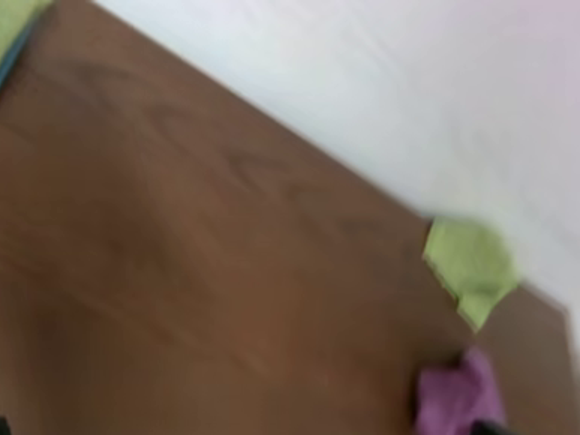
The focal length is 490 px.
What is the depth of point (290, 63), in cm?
61.4
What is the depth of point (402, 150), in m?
0.712
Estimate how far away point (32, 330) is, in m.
0.418
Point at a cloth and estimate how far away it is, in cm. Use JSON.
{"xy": [466, 255], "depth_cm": 80.0}
